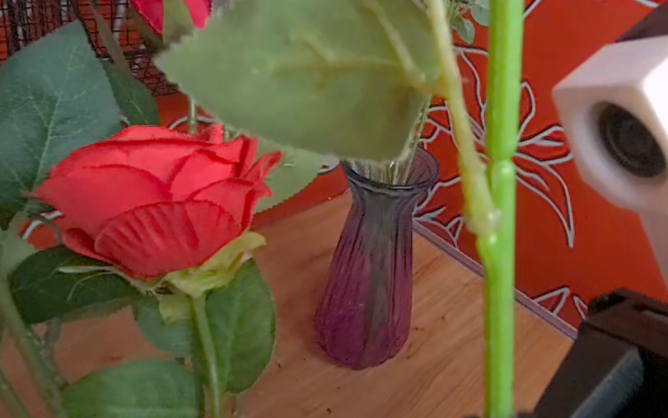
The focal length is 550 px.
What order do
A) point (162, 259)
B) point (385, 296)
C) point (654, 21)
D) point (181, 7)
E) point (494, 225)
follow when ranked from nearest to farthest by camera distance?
point (494, 225)
point (654, 21)
point (162, 259)
point (181, 7)
point (385, 296)

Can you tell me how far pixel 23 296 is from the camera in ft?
0.800

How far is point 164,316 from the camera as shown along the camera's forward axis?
257 millimetres

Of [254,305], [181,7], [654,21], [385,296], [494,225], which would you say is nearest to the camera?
[494,225]

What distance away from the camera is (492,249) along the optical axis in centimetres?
8.3

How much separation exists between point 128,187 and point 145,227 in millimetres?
15

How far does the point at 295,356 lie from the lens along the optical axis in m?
0.659

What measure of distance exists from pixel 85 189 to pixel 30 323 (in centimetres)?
5.6

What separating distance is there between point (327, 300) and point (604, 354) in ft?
1.660

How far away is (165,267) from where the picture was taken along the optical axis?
0.237 metres

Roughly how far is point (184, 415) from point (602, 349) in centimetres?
17.8

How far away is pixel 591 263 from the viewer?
0.724 metres

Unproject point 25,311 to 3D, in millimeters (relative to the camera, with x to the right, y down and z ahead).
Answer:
(-105, 32, 246)

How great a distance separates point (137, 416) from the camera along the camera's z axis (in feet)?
0.823

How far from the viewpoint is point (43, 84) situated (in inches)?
9.62

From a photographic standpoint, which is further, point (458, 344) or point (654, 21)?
point (458, 344)

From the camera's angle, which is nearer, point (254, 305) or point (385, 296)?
point (254, 305)

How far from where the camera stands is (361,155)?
0.308 feet

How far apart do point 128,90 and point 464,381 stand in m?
0.492

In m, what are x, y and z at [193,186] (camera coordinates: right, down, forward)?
(-0.047, -0.009, 0.225)

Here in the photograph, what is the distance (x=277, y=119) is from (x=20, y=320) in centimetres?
18.1

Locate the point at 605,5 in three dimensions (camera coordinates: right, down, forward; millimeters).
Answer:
(328, -231, 599)
